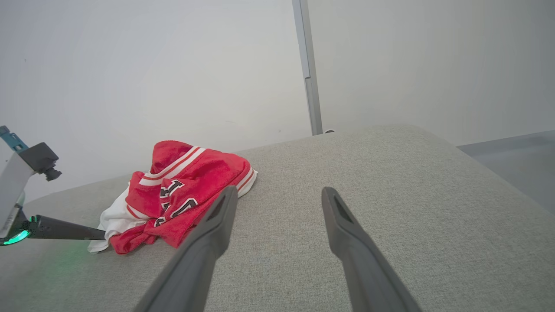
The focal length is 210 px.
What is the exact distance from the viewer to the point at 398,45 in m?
0.609

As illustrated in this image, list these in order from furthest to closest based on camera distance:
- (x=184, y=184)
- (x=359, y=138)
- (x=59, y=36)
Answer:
1. (x=59, y=36)
2. (x=359, y=138)
3. (x=184, y=184)

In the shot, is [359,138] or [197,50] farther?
[197,50]

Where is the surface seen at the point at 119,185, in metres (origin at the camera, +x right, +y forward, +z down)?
(-0.348, 0.473, 0.068)

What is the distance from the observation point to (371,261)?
2.72 inches

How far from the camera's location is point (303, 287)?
0.197 m

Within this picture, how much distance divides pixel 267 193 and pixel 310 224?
0.283ft

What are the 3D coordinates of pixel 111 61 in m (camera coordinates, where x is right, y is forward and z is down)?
(-0.448, 0.571, -0.255)

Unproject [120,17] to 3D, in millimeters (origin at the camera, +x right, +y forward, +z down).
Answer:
(-394, 526, -352)

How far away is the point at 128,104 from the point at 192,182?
51.8cm

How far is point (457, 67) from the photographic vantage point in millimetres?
638

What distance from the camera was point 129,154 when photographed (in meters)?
0.698

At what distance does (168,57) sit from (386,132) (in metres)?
0.577

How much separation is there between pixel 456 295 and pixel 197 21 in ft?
2.243

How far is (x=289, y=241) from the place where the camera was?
24.0cm

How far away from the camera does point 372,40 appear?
60.2 cm

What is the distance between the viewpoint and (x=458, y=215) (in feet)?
0.754

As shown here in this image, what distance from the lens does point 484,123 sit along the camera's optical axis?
72.7 cm

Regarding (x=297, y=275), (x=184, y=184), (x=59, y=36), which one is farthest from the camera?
(x=59, y=36)

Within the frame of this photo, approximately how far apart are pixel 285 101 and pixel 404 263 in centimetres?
52.5

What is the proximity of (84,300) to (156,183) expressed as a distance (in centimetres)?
15.1

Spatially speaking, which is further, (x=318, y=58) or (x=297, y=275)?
(x=318, y=58)

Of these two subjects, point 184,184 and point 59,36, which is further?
point 59,36
